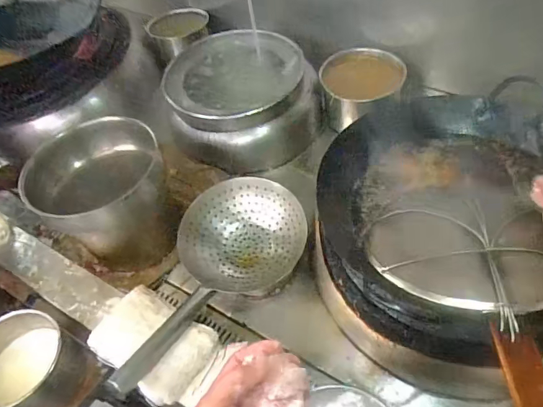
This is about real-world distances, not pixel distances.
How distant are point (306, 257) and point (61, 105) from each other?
29.74 inches

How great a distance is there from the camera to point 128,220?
2.530 feet

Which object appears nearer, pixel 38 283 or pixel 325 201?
pixel 325 201

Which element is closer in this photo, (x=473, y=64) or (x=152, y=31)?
(x=473, y=64)

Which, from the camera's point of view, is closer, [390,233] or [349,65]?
[390,233]

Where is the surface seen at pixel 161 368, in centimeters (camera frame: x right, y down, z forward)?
(-15.4, 23.0, 62.3)

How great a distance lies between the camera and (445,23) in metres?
0.947

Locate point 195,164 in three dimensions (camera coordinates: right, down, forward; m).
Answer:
(-0.169, -0.087, 0.995)

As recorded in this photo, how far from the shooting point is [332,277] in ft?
2.292

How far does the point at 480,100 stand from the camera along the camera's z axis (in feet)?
2.436

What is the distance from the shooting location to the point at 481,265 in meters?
0.514

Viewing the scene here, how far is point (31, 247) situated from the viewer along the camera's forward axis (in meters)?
0.822

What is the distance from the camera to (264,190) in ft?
2.698

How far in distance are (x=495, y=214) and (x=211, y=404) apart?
419mm

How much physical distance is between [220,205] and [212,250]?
0.090 m

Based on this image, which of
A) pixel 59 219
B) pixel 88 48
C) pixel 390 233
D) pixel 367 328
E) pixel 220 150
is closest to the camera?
pixel 390 233

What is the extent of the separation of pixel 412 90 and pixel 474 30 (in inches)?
7.24

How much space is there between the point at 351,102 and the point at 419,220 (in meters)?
0.461

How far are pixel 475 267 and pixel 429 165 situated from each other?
24.0 cm

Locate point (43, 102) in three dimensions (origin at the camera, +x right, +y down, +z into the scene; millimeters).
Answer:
(-554, -247, 1102)

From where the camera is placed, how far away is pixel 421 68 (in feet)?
3.330

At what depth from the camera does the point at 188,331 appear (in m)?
0.654

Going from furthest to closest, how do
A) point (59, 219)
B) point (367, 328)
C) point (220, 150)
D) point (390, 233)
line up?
point (220, 150)
point (59, 219)
point (367, 328)
point (390, 233)
